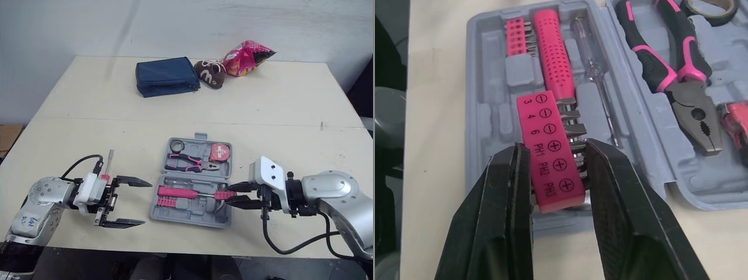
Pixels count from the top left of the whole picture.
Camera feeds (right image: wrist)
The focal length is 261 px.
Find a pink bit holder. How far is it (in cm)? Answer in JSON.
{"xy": [544, 122], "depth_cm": 10.1}
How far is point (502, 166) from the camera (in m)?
0.077
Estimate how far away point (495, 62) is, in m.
0.231
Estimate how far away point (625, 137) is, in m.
0.179
